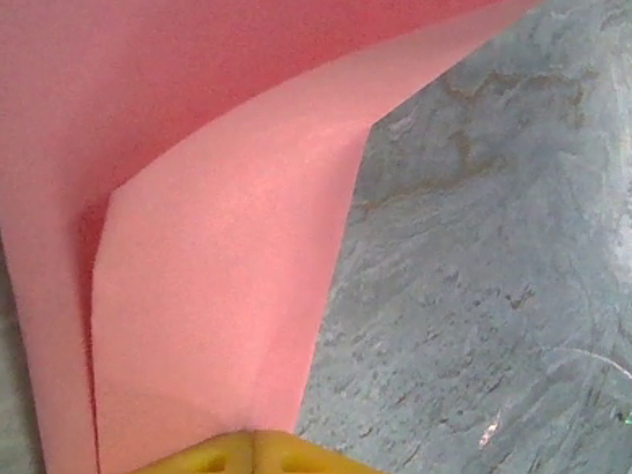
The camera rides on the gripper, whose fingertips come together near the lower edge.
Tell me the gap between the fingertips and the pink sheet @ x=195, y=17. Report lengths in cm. About 6 centimeters
